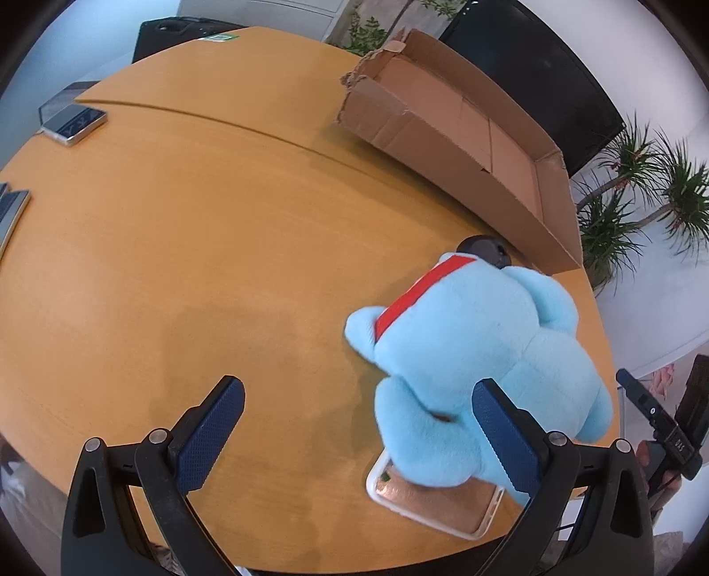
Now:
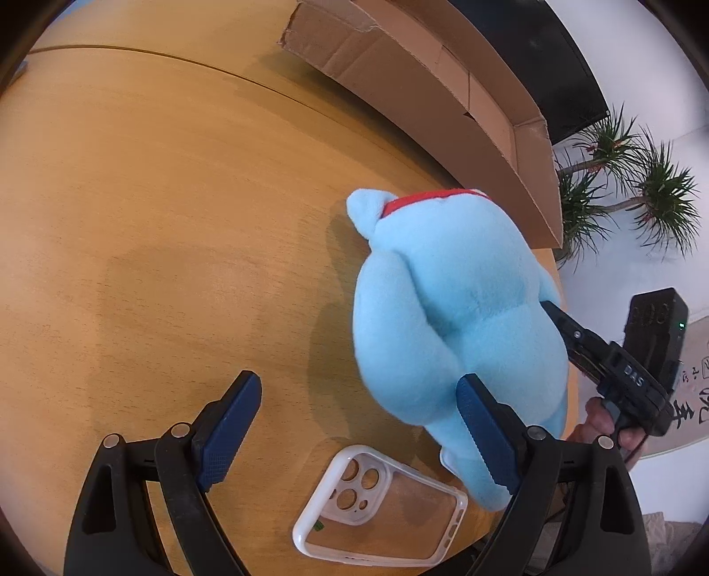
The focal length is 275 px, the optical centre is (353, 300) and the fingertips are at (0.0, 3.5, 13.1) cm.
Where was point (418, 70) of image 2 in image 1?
[443, 141]
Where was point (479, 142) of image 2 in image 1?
[498, 190]
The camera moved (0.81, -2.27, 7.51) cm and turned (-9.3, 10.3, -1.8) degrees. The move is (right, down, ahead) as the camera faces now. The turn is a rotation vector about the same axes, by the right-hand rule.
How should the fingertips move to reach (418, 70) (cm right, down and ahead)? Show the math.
In image 1: (443, 141)
Lens distortion: too large to triangulate
Estimated depth ~ 16.6 cm
Right of the camera ~ 5.5 cm
Down from the camera ~ -19.5 cm
Offset = (right, down, depth) - fingertips = (5.5, -19.5, 16.6) - (0.0, 3.5, 13.1) = (5.5, -23.0, 3.5) cm
If I closed now, would that point be between the fingertips? no
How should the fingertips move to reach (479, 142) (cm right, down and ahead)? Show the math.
In image 1: (498, 190)
Lens distortion: too large to triangulate
Estimated depth ~ 22.4 cm
Right of the camera ~ 12.8 cm
Down from the camera ~ -16.2 cm
Offset = (right, down, depth) - fingertips = (12.8, -16.2, 22.4) - (0.0, 3.5, 13.1) = (12.8, -19.7, 9.3) cm
If I closed now, would that point be between the fingertips? no
